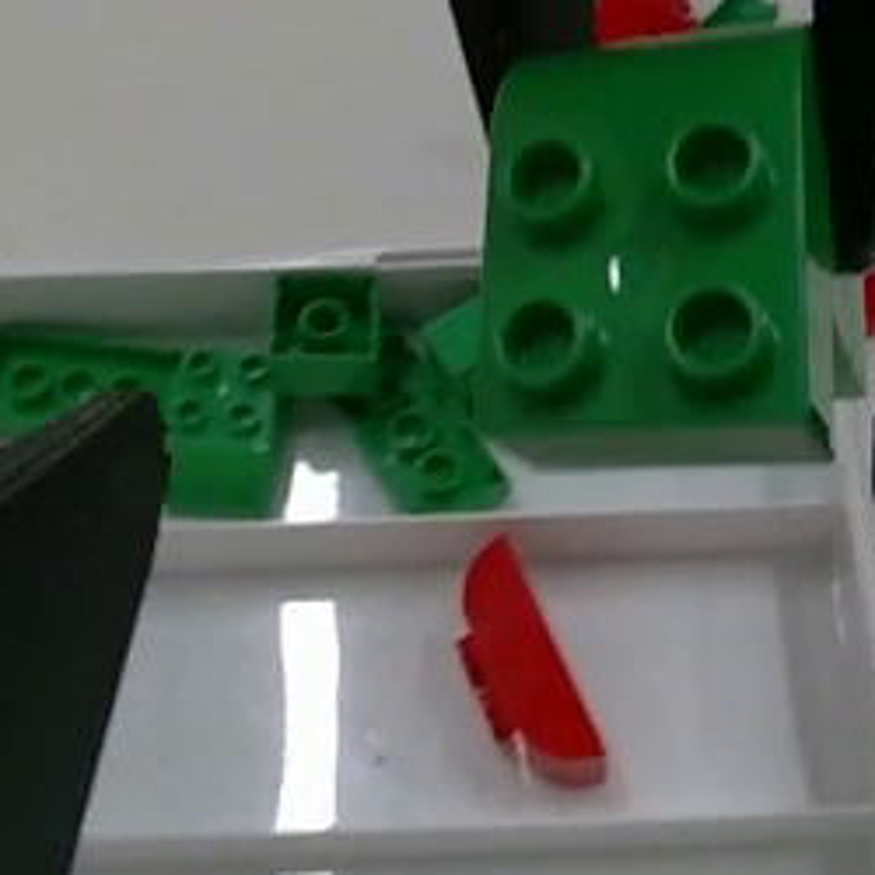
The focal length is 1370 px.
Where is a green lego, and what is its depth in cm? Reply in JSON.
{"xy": [663, 288], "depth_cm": 12.8}
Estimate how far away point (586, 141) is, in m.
0.136
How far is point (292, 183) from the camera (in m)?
0.485
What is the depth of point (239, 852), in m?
0.355
